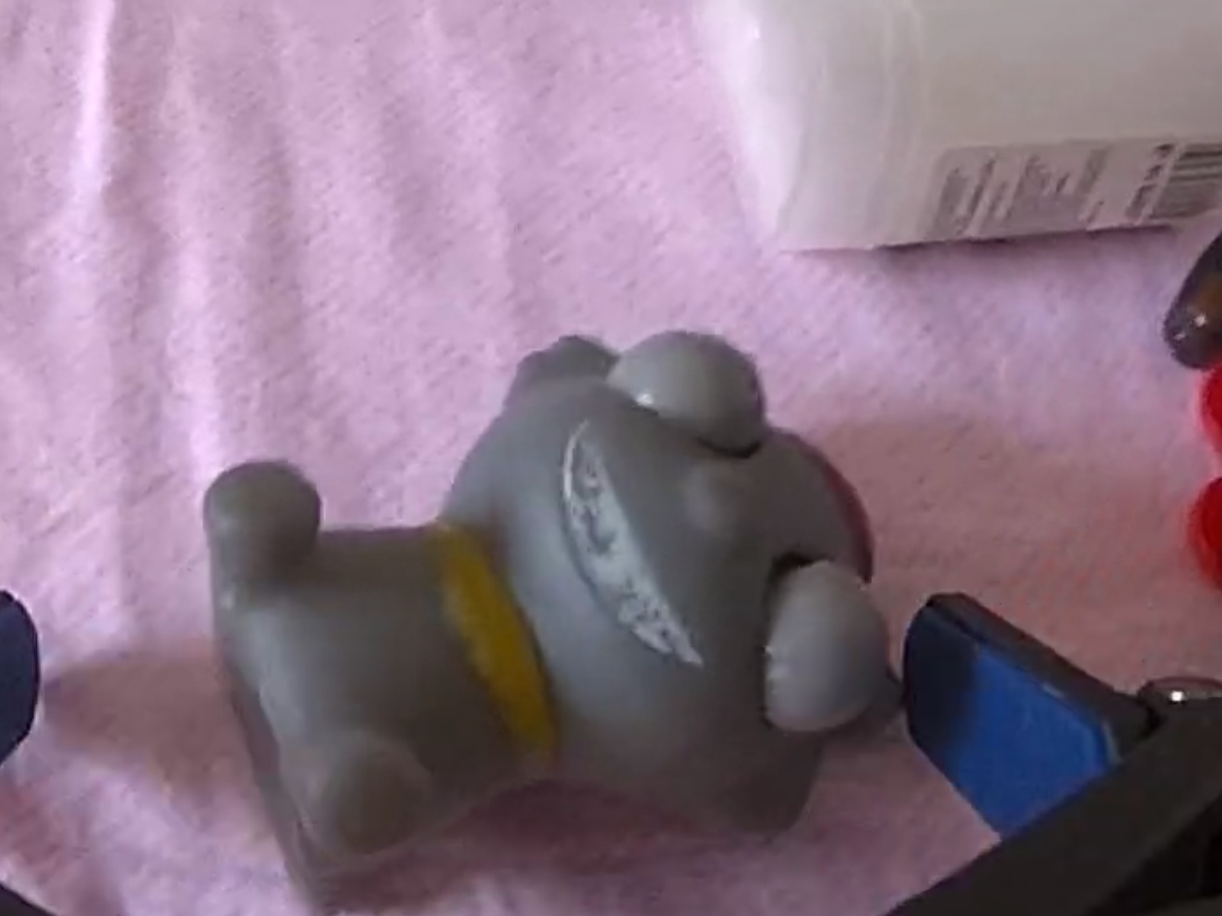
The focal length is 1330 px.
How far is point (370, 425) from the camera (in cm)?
17.7
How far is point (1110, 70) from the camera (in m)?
0.168
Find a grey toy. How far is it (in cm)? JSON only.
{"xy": [630, 602], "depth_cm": 11.6}
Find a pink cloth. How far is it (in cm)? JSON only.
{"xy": [176, 56], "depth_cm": 21.9}
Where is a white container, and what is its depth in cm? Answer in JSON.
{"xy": [947, 31], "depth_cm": 16.5}
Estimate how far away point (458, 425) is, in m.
0.177
